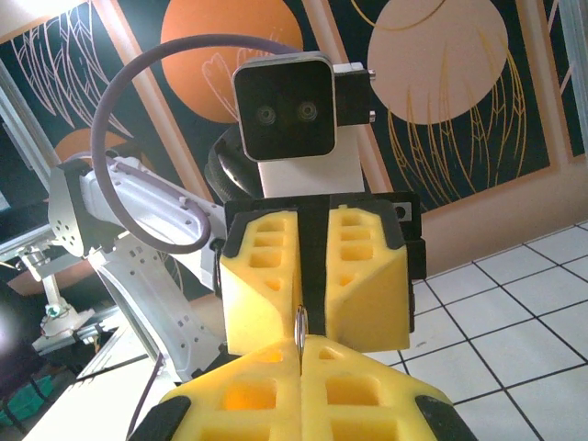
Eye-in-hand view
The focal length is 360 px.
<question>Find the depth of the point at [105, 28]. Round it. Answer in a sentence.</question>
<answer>Seen from the camera, the point at [105, 28] lies at a depth of 65 cm.</answer>
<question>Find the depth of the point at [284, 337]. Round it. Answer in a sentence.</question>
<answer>Seen from the camera, the point at [284, 337] lies at a depth of 10 cm.</answer>
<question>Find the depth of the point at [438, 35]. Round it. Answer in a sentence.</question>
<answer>Seen from the camera, the point at [438, 35] lies at a depth of 66 cm.</answer>
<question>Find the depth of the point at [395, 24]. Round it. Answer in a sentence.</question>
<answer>Seen from the camera, the point at [395, 24] lies at a depth of 65 cm.</answer>
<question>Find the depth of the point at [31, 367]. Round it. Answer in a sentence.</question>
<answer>Seen from the camera, the point at [31, 367] lies at a depth of 223 cm.</answer>
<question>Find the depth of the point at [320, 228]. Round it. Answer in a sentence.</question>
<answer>Seen from the camera, the point at [320, 228] lies at a depth of 17 cm.</answer>
